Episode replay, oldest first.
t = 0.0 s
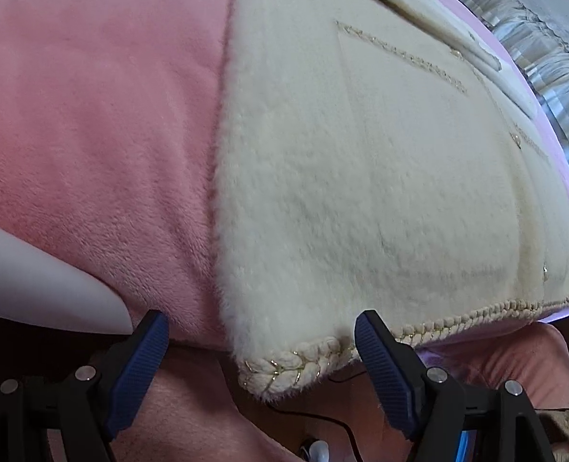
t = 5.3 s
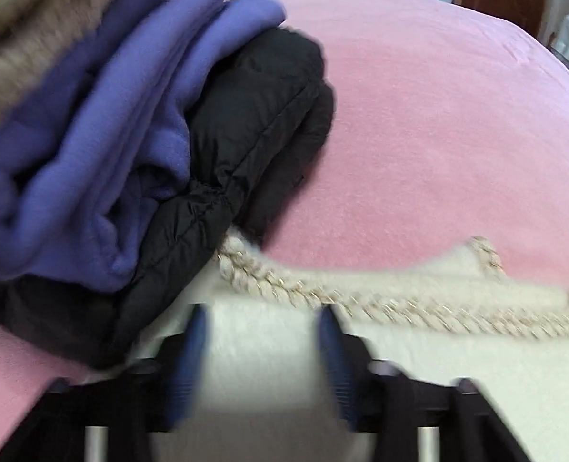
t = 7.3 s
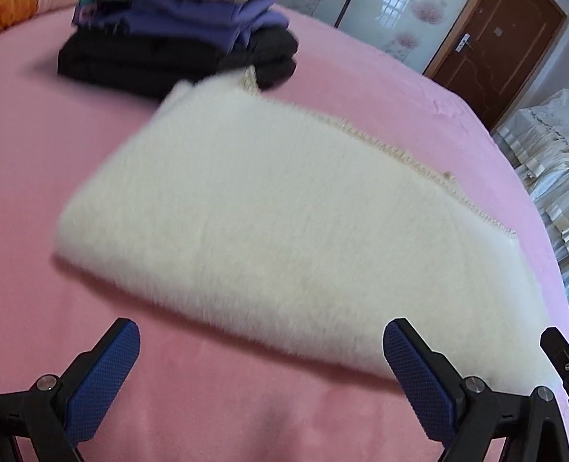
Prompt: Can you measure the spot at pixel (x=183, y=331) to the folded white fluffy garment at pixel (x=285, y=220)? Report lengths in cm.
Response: 9.2

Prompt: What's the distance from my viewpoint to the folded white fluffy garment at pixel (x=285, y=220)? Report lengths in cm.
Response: 18.5

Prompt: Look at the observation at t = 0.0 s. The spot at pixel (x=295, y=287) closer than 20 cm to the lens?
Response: Yes.

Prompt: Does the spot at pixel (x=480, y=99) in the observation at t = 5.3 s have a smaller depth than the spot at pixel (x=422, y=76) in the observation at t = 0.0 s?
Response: No.

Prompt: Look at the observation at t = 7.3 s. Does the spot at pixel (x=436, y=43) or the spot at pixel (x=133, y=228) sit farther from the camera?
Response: spot at pixel (x=436, y=43)

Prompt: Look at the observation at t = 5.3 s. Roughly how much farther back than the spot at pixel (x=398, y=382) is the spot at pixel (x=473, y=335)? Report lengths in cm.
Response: 5.2

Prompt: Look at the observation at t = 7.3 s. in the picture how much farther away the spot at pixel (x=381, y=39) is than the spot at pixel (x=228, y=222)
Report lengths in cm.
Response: 146.0

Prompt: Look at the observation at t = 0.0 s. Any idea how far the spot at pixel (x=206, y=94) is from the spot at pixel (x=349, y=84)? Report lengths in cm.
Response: 8.1

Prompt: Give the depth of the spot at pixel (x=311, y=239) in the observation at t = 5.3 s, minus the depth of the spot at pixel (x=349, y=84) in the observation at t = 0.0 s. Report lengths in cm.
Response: 2.8

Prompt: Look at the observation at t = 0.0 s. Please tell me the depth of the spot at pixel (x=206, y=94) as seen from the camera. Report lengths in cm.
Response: 12.0

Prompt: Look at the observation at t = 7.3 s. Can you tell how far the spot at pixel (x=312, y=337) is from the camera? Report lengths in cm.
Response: 15.5

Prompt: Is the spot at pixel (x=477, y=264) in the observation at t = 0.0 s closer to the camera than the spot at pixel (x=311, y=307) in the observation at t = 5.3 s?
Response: No.

